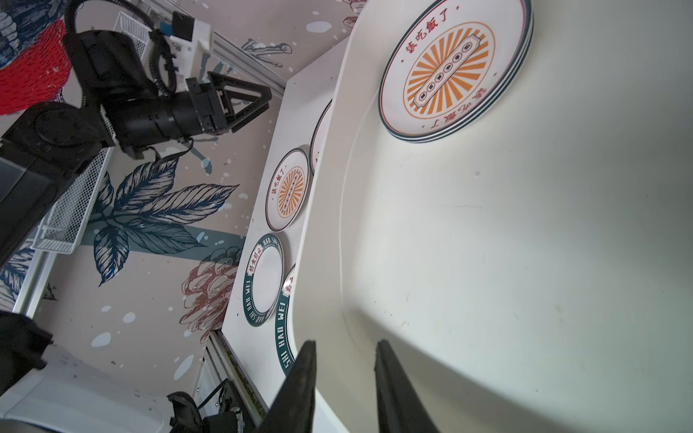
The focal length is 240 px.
Measured from the camera, the surface at (541, 169) is 20.9 centimeters away.
The z-distance from the camera to the surface at (131, 275) is 60.3 centimeters.
Straight-line distance, the surface at (131, 275) to the surface at (541, 169): 82.1 centimeters.
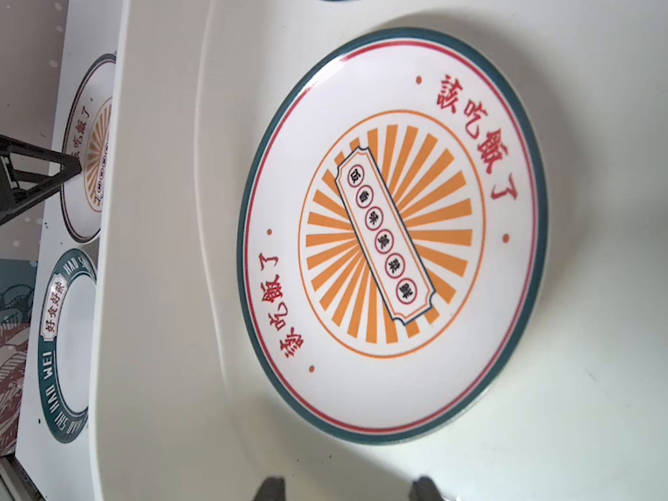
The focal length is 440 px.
Measured from the camera, the surface at (255, 210) is 26.3 centimeters away.
The z-distance from the camera to the surface at (526, 57) is 17.4 centimeters.
Straight-line distance, the surface at (579, 498) to the surface at (77, 436): 43.1 centimeters.
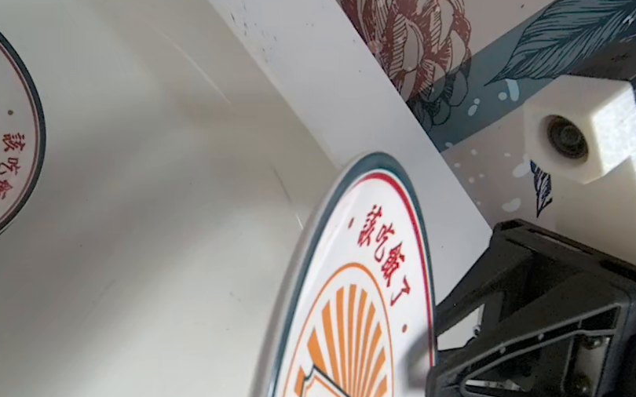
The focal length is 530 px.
Measured from the camera, the surface at (224, 110) is 41.6 centimeters away.
The z-distance from the camera to the surface at (101, 3) is 40.6 centimeters.
Straight-line distance, the surface at (112, 354) to the surface at (122, 28): 23.6 centimeters.
